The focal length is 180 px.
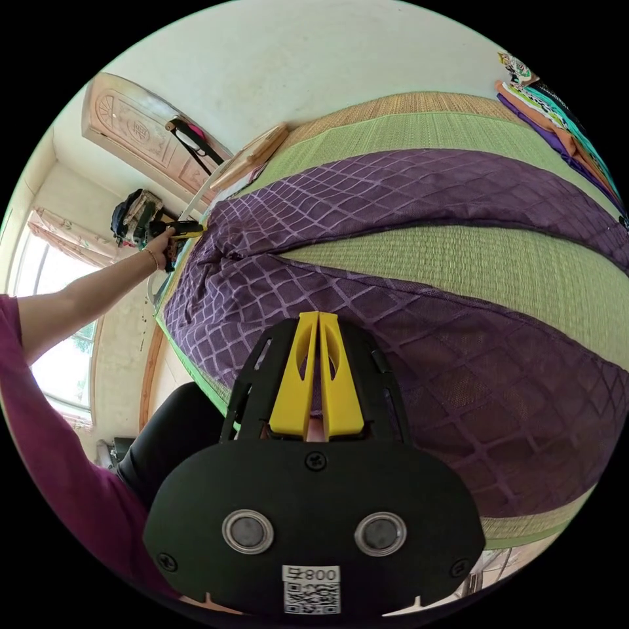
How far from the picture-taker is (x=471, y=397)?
0.326 feet

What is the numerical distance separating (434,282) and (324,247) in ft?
0.459

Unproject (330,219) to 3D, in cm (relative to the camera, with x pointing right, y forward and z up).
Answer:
(1.8, 22.6, 13.5)

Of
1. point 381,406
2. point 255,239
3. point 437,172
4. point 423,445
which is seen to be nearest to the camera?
point 381,406

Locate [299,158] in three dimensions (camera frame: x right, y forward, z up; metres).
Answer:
(-0.050, 0.405, 0.456)

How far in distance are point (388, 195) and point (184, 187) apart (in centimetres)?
214.4

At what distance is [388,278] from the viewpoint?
168 millimetres

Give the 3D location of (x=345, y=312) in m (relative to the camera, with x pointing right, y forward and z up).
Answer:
(0.027, 0.175, 0.007)

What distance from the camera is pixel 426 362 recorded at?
12.3 centimetres

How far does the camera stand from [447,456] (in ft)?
0.309

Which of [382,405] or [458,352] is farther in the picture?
[458,352]

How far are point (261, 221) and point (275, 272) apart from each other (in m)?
0.147

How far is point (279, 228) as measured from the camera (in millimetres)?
271

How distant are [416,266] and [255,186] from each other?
586 millimetres

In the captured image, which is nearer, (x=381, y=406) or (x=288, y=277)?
(x=381, y=406)

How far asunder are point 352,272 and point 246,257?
0.194m

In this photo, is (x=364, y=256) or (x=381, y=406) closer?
(x=381, y=406)

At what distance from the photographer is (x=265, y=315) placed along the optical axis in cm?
23.0

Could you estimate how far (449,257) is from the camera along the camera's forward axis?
0.142 m

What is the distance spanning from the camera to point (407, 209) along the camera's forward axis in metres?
0.164

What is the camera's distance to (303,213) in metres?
0.257

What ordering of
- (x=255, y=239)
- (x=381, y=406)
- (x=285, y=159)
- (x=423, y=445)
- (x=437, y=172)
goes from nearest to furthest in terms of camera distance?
(x=381, y=406) < (x=423, y=445) < (x=437, y=172) < (x=255, y=239) < (x=285, y=159)

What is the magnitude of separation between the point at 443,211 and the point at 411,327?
0.125 meters
